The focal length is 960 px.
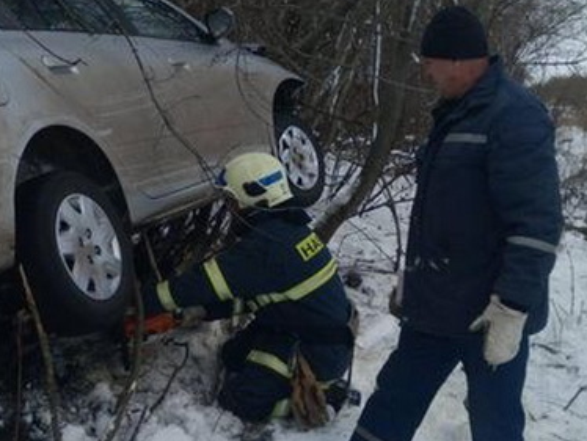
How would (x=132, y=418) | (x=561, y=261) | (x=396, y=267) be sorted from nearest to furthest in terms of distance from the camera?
(x=132, y=418), (x=396, y=267), (x=561, y=261)

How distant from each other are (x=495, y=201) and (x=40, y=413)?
198 cm

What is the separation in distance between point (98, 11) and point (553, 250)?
2.53 meters

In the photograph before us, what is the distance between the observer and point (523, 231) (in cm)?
326

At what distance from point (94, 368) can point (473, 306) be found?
173cm

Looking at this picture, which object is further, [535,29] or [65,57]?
[535,29]

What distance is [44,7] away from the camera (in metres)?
4.31

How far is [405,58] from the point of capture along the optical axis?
6.61 m

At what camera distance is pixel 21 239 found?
362 cm

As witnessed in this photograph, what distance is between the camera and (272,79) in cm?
604

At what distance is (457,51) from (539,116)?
367 millimetres

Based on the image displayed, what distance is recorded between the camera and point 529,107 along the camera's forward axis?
339 centimetres

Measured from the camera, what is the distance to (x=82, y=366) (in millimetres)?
4186

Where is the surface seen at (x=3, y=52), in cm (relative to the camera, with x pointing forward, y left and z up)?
(381, 117, 68)

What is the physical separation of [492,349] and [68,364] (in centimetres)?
191

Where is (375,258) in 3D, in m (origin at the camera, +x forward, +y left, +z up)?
(6.64, -0.56, -0.26)

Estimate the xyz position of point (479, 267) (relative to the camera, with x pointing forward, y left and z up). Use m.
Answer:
(3.45, -0.66, -0.17)

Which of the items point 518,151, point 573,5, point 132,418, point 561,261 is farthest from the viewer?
point 573,5

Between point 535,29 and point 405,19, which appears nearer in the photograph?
point 405,19

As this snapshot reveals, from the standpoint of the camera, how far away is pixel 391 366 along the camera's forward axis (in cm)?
370

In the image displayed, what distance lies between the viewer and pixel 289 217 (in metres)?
4.06

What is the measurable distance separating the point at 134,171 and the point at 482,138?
176 centimetres
